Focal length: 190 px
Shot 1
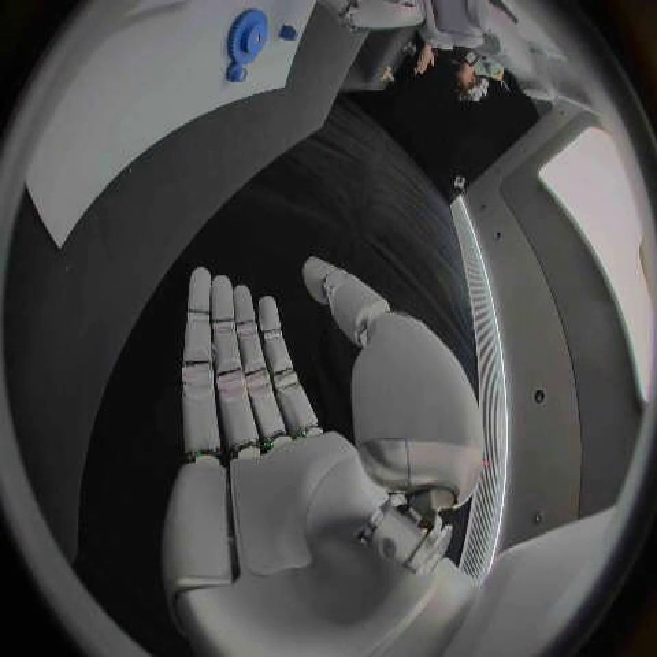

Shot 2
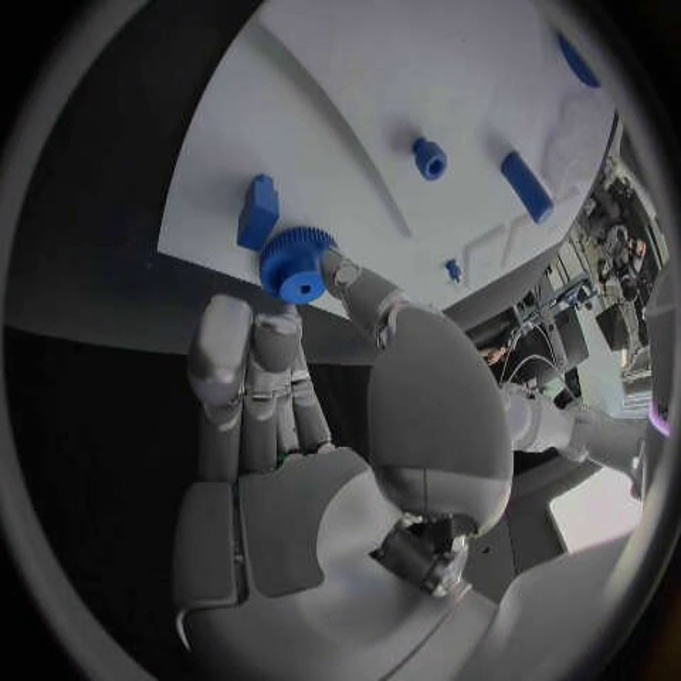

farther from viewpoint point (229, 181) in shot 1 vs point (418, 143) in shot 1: point (418, 143) in shot 1
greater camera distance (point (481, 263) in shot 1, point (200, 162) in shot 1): point (481, 263) in shot 1
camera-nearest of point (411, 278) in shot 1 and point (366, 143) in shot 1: point (411, 278) in shot 1
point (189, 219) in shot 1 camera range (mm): 231
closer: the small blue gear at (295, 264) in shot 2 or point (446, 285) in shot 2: small blue gear at (295, 264) in shot 2
